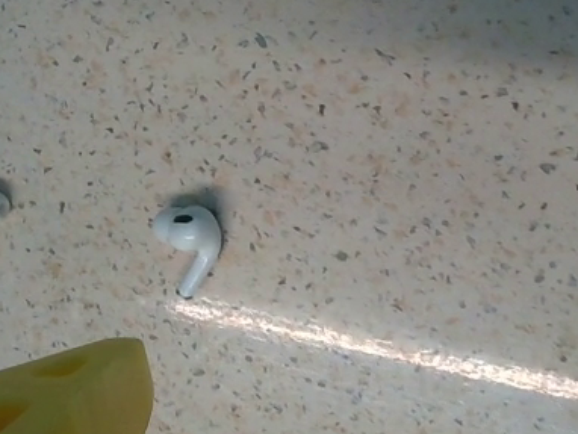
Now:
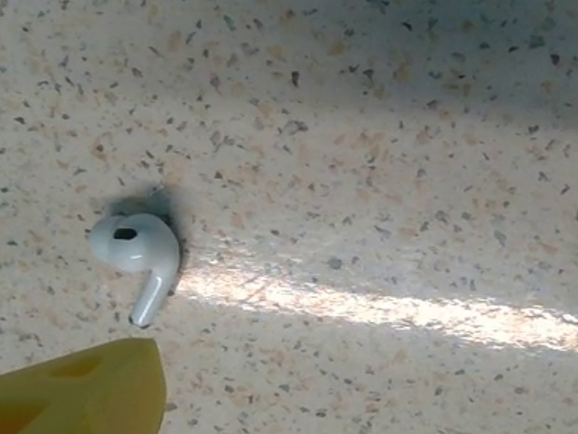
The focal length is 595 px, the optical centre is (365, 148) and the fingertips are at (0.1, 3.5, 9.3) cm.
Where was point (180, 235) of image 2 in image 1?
[223, 227]
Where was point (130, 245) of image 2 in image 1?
[186, 228]
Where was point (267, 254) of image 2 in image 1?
[289, 246]
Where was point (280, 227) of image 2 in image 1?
[301, 224]
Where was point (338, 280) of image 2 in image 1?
[343, 270]
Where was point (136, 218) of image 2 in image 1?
[192, 209]
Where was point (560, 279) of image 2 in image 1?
[517, 277]
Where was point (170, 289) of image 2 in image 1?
[210, 270]
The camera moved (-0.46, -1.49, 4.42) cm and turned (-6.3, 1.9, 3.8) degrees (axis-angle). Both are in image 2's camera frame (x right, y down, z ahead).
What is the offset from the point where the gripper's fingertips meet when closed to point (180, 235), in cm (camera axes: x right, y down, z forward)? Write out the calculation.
Same point in image 1: (223, 227)
Lens distortion: small
With the camera's turn undone = (223, 227) rotated by (6.3, -1.9, -3.8) degrees = (207, 171)
Parallax in y = 171 - 235 = -64 px
Pixels from centre = 171 - 148 = 23 px
Depth = (focal length * move down - pixels from centre * move ahead) / parallax = (595 * (-1.49) - 23 * 4.42) / (-64) = (-886.55 - 101.66) / (-64) = -988.21 / (-64) = 15.4 cm
Right of the camera = (x - centre x) * depth / focal length = (180 - 365) * 15.4 / 595 = -4.8 cm
Down from the camera = (y - centre y) * depth / focal length = (235 - 148) * 15.4 / 595 = 2.3 cm
From the fingertips = (right, down, depth) - fingertips = (-4.8, 2.3, 15.4) - (0.1, 3.5, 9.3) = (-4.9, -1.2, 6.1) cm
Between the fingers? no
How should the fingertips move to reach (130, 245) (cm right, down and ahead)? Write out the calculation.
Same point in image 1: (186, 228)
Lens distortion: small
With the camera's turn undone = (186, 228) rotated by (6.3, -1.9, -3.8) degrees = (170, 175)
Parallax in y = 175 - 245 = -70 px
Pixels from centre = 175 - 148 = 27 px
Depth = (focal length * move down - pixels from centre * move ahead) / parallax = (595 * (-1.49) - 27 * 4.42) / (-70) = (-886.55 - 119.34) / (-70) = -1005.89 / (-70) = 14.4 cm
Right of the camera = (x - centre x) * depth / focal length = (130 - 365) * 14.4 / 595 = -5.7 cm
Down from the camera = (y - centre y) * depth / focal length = (245 - 148) * 14.4 / 595 = 2.3 cm
From the fingertips = (right, down, depth) - fingertips = (-5.7, 2.3, 14.4) - (0.1, 3.5, 9.3) = (-5.8, -1.2, 5.1) cm
Between the fingers? no
